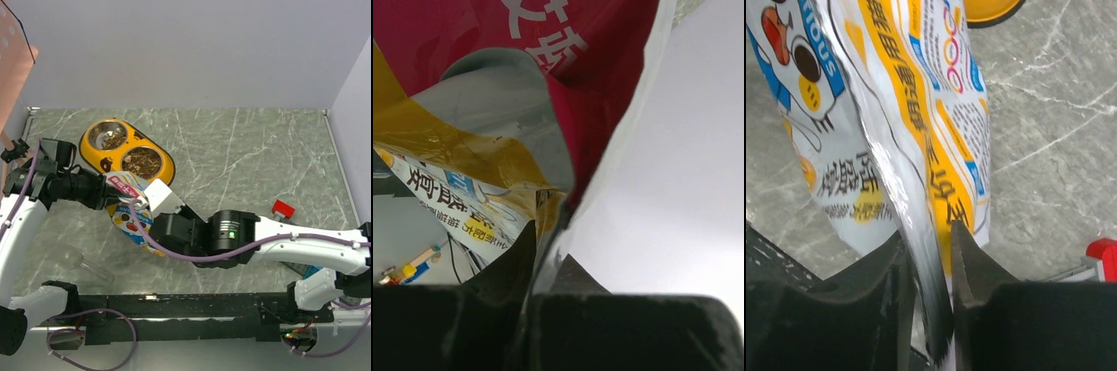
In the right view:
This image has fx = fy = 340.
lateral delta fingertips to the bag located at (908, 108)
I need it in centimetres. Answer in JSON. Count right as positive.
=> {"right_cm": -1.1}
Teleop check — nudging the hand 2 centimeters forward, would it still be short of the bag located at (908, 108)? Answer in JSON.
=> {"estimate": true}
